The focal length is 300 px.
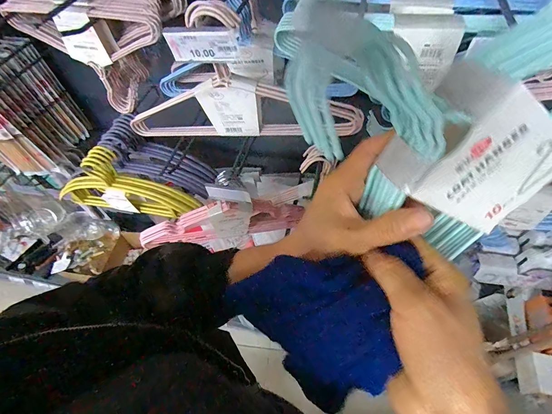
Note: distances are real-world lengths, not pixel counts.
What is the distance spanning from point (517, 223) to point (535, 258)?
34.0 cm

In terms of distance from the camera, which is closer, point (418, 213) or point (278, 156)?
point (418, 213)

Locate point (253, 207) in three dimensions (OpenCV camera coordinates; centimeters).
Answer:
(-5.1, 0.2, 67.7)

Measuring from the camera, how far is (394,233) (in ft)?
0.683

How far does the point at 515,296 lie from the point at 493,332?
30.0cm

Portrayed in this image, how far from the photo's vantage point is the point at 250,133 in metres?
0.535

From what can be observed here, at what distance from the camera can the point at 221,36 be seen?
0.353m

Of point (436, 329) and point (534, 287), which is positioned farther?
point (534, 287)

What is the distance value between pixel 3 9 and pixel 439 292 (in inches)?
30.19

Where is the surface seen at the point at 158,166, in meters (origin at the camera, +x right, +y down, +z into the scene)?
(-0.305, -0.106, 0.787)

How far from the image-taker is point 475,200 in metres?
0.223

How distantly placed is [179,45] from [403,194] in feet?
1.070

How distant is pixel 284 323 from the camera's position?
0.253 meters

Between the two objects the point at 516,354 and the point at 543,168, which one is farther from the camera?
the point at 516,354

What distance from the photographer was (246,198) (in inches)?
24.03

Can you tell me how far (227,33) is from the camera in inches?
13.75

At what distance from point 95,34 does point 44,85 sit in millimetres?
464

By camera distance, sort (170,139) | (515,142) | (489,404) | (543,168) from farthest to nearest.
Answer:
1. (170,139)
2. (543,168)
3. (515,142)
4. (489,404)

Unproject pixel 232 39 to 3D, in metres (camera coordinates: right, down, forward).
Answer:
(-0.051, -0.196, 0.355)

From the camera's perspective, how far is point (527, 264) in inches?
34.38

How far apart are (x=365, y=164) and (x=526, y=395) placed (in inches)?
43.53

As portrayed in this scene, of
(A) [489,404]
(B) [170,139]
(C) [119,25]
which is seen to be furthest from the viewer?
(B) [170,139]

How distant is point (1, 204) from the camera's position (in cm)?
117.2
